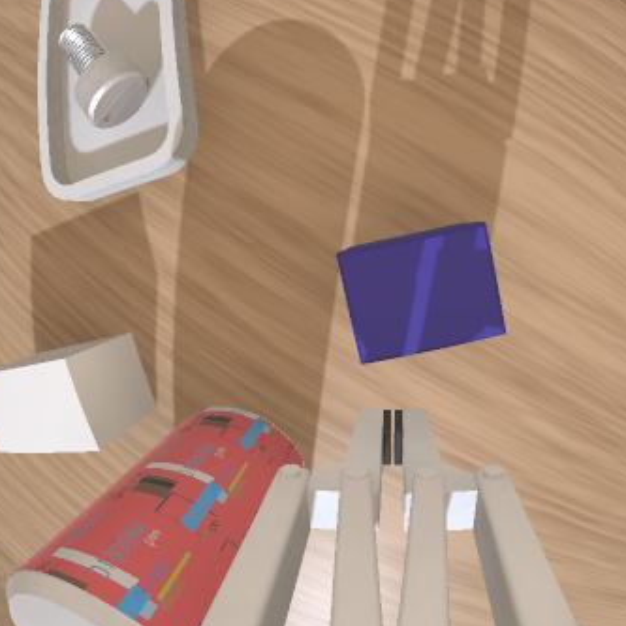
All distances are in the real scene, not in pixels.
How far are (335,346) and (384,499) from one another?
0.076 metres

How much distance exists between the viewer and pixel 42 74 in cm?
16.6

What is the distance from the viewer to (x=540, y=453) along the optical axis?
171 mm

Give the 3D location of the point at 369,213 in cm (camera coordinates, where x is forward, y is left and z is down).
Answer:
(16.4, -2.1, -3.8)

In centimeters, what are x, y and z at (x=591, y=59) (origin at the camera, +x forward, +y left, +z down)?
(13.3, -11.4, -10.2)

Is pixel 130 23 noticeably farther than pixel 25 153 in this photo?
No

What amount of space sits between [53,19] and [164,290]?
15.3 cm

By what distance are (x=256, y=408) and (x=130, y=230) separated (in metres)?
0.095

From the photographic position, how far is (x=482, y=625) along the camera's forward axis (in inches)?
7.76

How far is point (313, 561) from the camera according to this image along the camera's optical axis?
0.666ft

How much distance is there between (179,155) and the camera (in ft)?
0.540

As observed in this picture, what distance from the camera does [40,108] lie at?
0.554 feet

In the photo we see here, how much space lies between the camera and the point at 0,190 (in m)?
0.199

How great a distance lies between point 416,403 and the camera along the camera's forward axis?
17.6 centimetres

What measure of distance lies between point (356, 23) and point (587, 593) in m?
0.314
